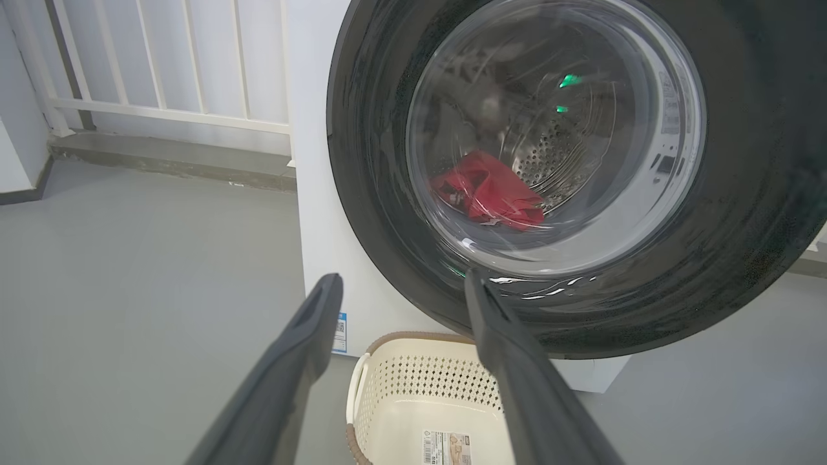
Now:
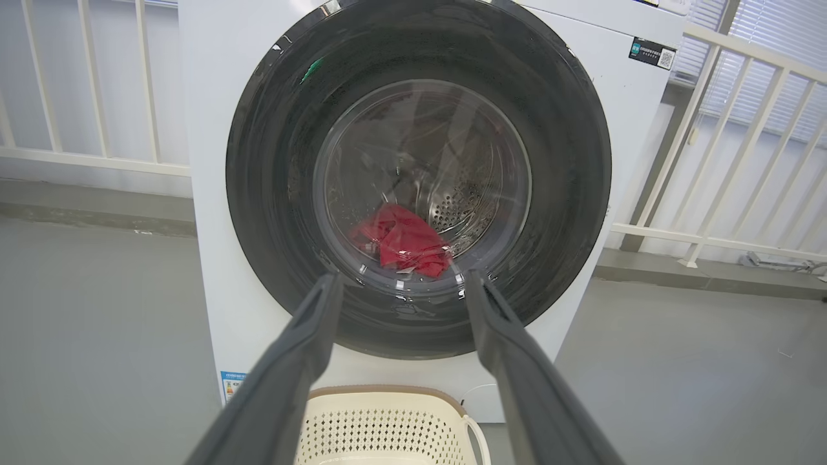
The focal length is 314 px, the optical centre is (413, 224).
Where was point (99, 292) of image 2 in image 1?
[203, 234]
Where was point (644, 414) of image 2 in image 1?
[737, 403]
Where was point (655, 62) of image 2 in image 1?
out of view
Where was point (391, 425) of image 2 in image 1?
[465, 375]
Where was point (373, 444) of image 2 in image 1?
[445, 391]
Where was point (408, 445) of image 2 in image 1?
[479, 398]
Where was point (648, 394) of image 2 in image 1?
[743, 384]
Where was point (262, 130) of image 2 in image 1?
[361, 67]
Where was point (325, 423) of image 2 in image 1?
[402, 366]
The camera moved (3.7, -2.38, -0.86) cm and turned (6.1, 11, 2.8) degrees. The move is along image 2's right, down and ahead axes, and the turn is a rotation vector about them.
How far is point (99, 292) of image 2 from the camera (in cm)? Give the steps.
In image 1: (203, 234)
Lens distortion: too large to triangulate
Depth ≈ 70.9 cm
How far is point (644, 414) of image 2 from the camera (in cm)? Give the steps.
In image 1: (737, 403)
Lens distortion: too large to triangulate
Depth ≈ 66.5 cm
